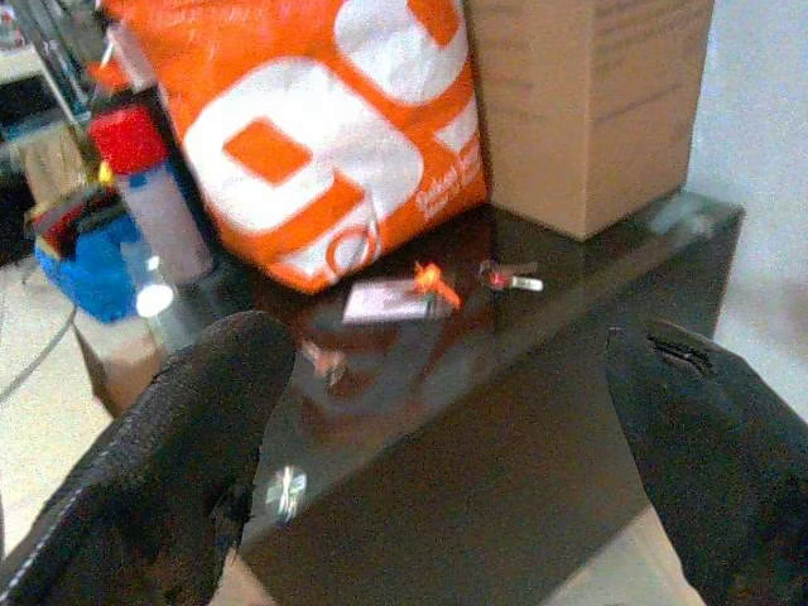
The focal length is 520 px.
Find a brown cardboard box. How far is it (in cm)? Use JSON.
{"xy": [590, 82], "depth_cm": 46.2}
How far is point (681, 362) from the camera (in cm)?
8.0
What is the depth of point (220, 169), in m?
0.51
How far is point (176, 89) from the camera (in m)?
0.48
